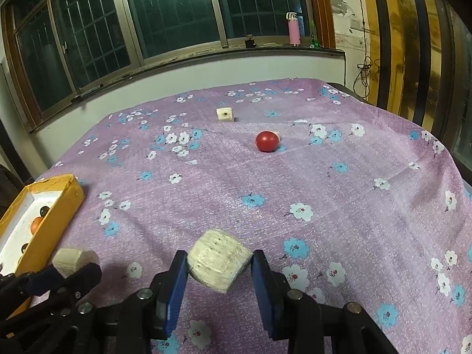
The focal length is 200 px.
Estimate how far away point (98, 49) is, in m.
1.017
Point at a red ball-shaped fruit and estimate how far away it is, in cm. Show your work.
Location: (267, 141)
Endpoints: (255, 141), (279, 141)
Apparent size = 279 − 255 = 24 px
Real size ≈ 3.1 cm
Distance from the camera = focal length × real size / apparent size = 200 × 3.1 / 24 = 25.8 cm
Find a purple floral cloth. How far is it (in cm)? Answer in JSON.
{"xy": [361, 206], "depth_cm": 16.7}
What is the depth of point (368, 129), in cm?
22.2
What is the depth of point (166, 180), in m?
0.254
